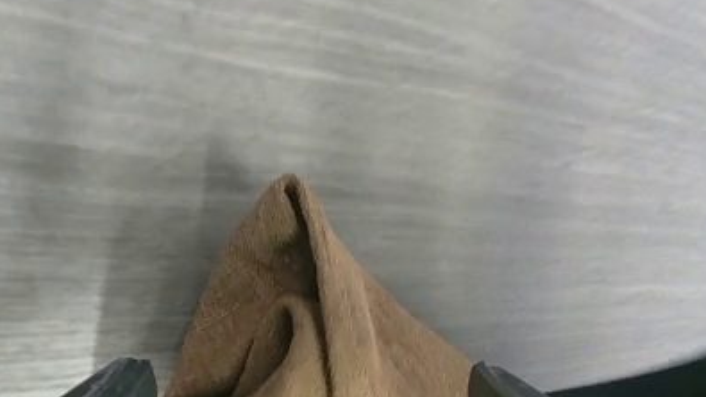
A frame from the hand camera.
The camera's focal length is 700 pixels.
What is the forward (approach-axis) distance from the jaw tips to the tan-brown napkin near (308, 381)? Roughly 1.3 cm ahead of the tips.
